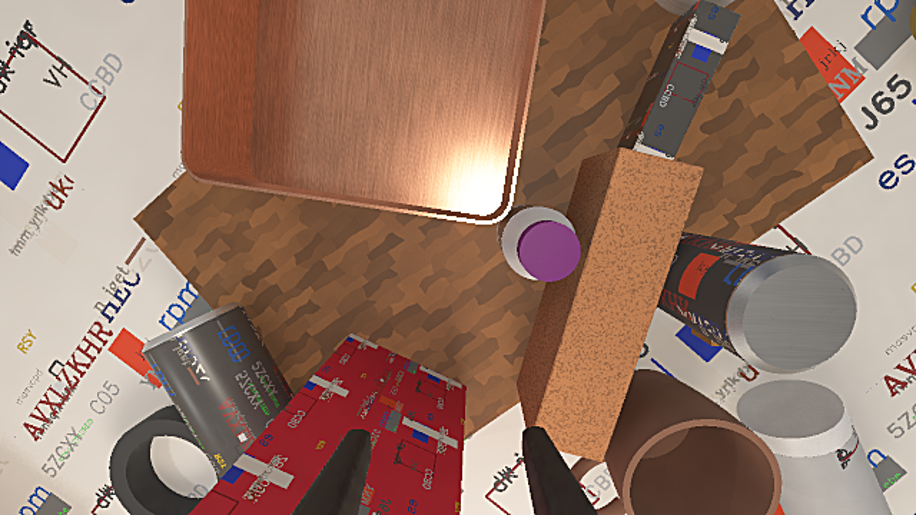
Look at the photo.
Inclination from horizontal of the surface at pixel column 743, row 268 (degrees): 89 degrees
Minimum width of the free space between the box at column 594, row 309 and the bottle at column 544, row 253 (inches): 0.2 in
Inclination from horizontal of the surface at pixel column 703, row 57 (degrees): 0 degrees
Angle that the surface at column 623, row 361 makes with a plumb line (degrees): 90 degrees
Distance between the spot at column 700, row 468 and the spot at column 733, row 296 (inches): 7.5 in
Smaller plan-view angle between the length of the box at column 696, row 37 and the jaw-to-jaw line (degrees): 68 degrees
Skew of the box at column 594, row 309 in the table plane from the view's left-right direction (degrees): 76 degrees
